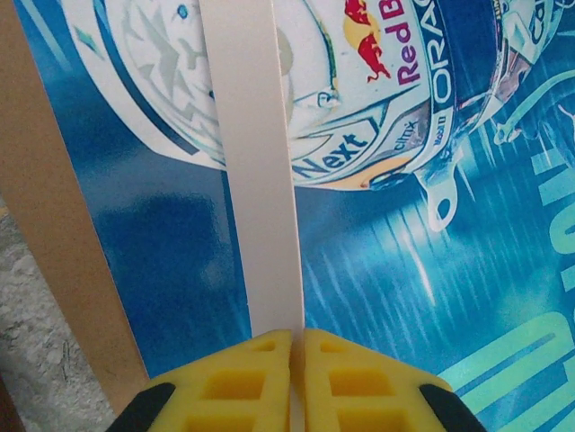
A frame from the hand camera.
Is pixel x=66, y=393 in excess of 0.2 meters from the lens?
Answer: Nope.
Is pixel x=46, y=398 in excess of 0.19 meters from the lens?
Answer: Nope.
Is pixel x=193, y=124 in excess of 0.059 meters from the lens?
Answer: Yep.
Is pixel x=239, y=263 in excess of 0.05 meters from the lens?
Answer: Yep.
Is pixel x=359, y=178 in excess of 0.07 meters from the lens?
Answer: Yep.
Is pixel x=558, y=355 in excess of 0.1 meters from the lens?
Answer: Yep.
